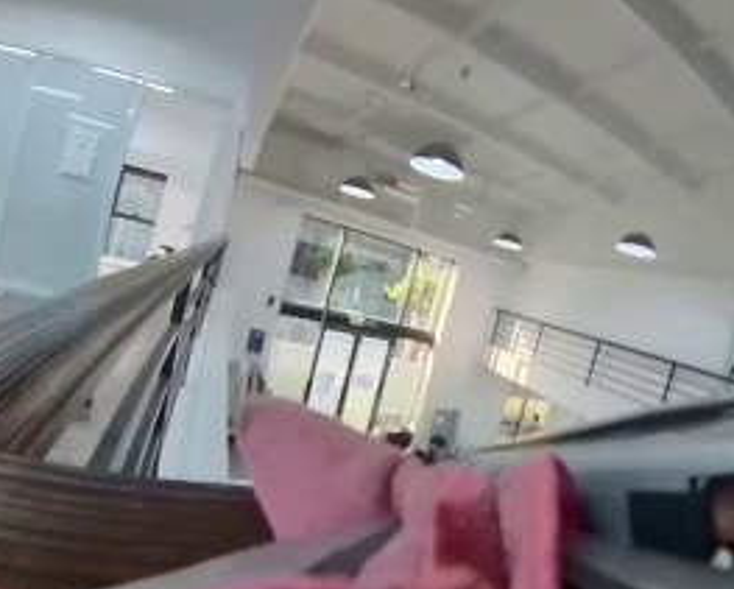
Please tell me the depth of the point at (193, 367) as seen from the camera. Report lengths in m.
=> The distance from the camera to the point at (193, 367) is 2.78 m.
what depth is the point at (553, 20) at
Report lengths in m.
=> The camera is separated from the point at (553, 20) by 3.10 m.
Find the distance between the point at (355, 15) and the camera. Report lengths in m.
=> Relative to the camera, the point at (355, 15) sits at a depth of 3.79 m.
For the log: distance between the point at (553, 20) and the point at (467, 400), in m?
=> Measured point to point, the point at (553, 20) and the point at (467, 400) are 6.63 m apart.
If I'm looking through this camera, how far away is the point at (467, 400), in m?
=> By my estimate, the point at (467, 400) is 7.90 m from the camera.
